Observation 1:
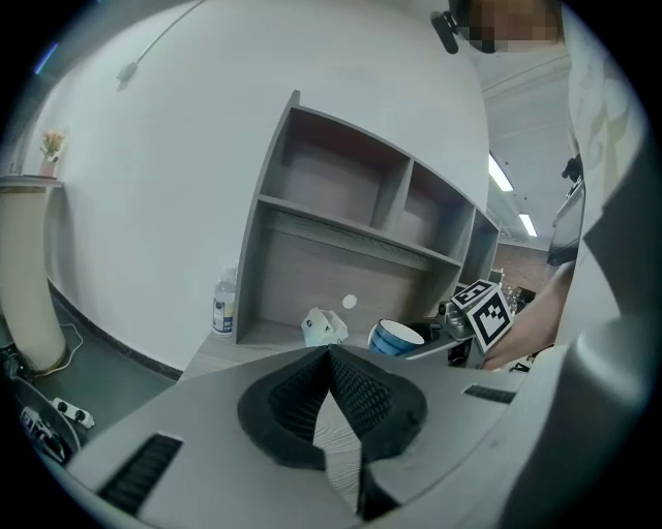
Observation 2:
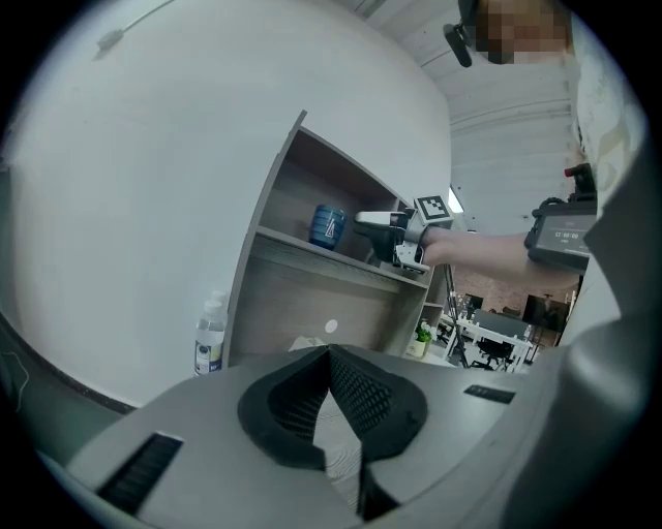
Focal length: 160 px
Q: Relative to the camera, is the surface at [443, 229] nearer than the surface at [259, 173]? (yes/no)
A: yes
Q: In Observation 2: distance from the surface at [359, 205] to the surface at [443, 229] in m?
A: 0.310 metres
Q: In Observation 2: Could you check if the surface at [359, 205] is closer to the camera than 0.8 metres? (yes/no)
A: yes
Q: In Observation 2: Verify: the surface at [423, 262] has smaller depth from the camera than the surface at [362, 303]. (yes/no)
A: yes
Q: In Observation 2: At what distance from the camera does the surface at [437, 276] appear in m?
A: 0.774 metres
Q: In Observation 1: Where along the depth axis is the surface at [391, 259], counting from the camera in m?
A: 0.513 metres
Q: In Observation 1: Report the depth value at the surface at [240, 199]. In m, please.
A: 0.377 metres
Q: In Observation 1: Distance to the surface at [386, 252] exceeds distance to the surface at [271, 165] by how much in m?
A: 0.218 metres
